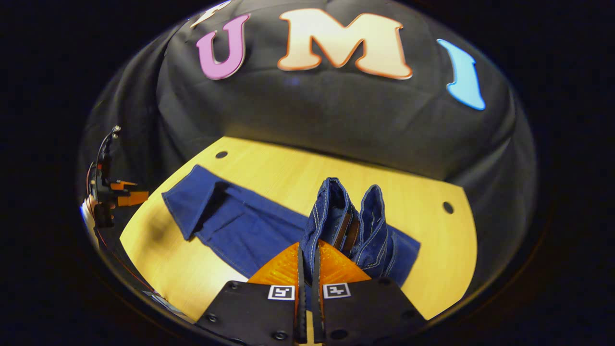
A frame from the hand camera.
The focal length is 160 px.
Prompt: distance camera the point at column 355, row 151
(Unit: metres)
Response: 0.370 metres.

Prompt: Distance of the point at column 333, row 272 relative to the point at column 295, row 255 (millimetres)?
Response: 36 millimetres.

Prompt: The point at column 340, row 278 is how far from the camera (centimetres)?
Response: 7.2 centimetres.

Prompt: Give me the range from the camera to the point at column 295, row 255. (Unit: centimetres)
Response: 10.3 centimetres.

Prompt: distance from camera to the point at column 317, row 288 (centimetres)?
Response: 6.4 centimetres.

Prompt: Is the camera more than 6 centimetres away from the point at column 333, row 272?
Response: Yes.

